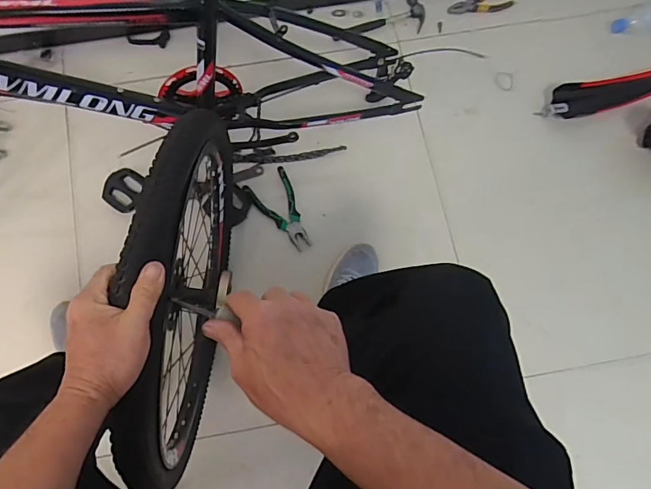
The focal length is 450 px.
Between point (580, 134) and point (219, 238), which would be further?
point (580, 134)

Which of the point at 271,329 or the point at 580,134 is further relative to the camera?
the point at 580,134

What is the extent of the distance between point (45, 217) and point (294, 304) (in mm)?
789

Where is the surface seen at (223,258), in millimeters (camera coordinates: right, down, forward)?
(-210, 29, 887)

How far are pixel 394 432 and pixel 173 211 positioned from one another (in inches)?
11.46

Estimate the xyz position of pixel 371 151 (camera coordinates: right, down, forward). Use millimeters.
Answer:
(96, -206, 1015)

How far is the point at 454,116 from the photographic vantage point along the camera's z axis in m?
1.073

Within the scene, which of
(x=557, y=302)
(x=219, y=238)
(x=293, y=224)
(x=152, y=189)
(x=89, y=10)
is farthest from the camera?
(x=557, y=302)

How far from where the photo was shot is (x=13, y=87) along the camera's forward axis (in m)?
0.615

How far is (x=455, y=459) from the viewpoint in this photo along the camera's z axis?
293 millimetres

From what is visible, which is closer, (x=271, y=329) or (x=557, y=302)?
(x=271, y=329)

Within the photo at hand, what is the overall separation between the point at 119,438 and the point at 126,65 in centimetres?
87.0

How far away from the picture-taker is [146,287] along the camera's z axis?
38.7 centimetres

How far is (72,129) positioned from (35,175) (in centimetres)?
12.8

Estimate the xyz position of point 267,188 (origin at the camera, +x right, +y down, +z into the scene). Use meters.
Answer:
(-0.131, -0.124, 0.976)

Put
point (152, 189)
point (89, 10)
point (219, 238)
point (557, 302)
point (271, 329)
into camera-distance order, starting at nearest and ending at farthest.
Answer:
point (271, 329), point (152, 189), point (89, 10), point (219, 238), point (557, 302)

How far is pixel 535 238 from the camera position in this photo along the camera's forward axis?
4.049 feet

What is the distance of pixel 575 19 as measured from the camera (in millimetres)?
1103

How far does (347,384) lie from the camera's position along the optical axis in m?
0.332

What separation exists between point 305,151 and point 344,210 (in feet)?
0.511

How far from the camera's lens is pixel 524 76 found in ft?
3.558

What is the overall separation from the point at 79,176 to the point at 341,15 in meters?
0.708

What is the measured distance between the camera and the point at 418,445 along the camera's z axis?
29.8 centimetres
